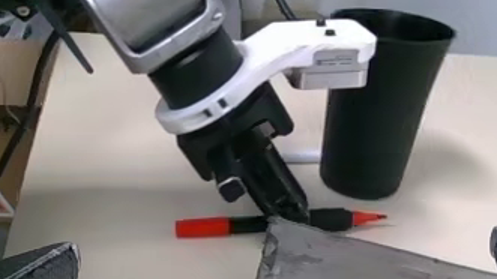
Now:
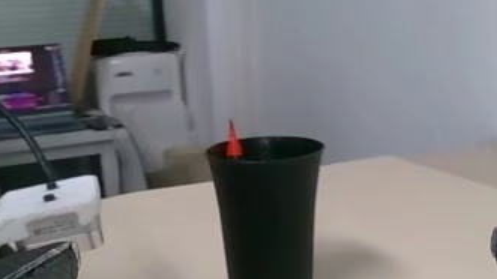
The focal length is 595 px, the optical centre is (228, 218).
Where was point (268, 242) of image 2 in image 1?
[373, 122]
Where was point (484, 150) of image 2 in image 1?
out of view
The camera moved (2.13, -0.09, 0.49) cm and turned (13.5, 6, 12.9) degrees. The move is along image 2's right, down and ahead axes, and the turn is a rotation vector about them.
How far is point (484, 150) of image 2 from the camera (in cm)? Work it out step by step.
Match in image 1: out of view, so can't triangulate
Depth ≈ 83.9 cm
